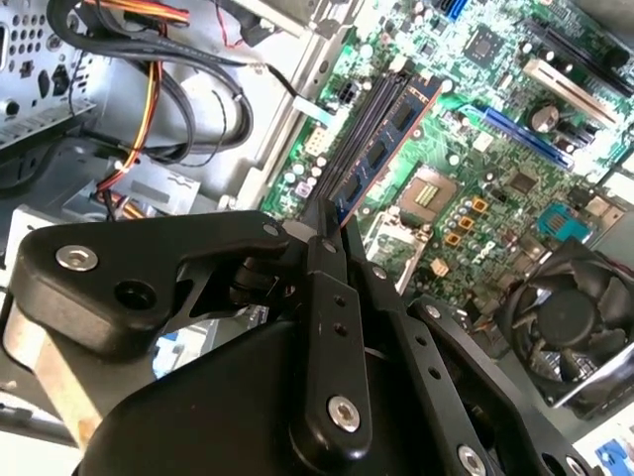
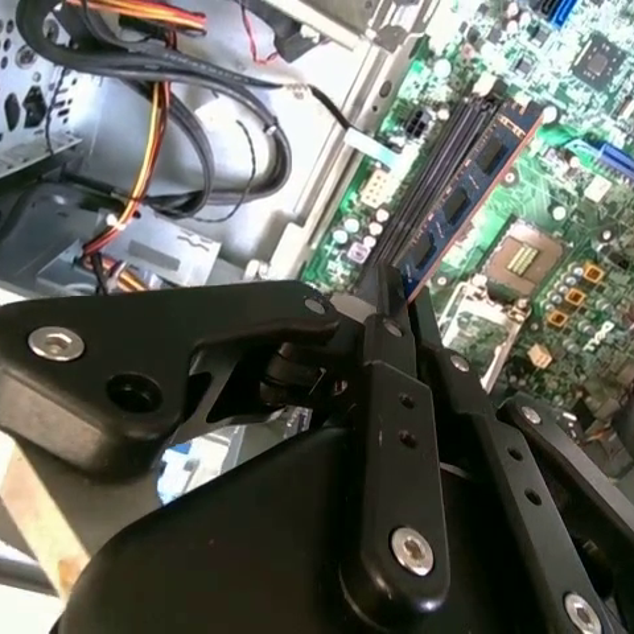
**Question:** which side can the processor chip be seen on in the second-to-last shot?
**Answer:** right

